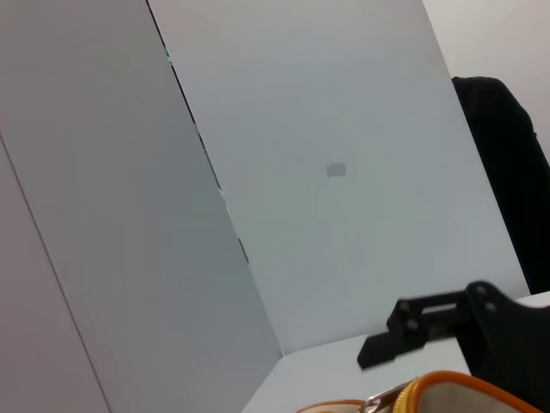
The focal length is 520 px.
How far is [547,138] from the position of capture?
1.554 metres

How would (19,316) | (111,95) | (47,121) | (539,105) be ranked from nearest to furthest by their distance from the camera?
(19,316), (47,121), (111,95), (539,105)

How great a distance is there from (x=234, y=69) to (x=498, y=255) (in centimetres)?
50.2

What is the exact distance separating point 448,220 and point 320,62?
1.017 feet

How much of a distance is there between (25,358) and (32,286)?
6.7cm

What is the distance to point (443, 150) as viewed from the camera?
77.8 cm

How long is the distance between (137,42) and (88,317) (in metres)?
0.451

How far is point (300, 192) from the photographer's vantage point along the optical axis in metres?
0.863

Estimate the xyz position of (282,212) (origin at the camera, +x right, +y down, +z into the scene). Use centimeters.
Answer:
(2.2, 0.7, 87.9)

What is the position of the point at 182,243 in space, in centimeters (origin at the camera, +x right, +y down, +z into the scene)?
(-12.4, 5.0, 74.8)

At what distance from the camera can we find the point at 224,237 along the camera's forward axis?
867 millimetres

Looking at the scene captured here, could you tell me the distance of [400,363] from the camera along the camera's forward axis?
697 millimetres

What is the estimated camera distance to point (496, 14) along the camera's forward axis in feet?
5.294

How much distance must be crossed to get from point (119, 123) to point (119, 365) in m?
0.315

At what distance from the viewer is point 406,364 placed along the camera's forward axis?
27.17 inches

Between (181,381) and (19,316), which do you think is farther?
(181,381)

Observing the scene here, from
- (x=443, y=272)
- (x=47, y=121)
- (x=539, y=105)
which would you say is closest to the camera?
(x=47, y=121)

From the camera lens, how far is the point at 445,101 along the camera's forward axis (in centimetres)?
76.5

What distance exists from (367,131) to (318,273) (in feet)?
0.811

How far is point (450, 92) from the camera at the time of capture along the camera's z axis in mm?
760

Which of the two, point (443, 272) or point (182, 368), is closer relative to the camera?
point (182, 368)

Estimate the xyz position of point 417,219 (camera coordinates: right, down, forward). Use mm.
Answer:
(227, 17, 807)
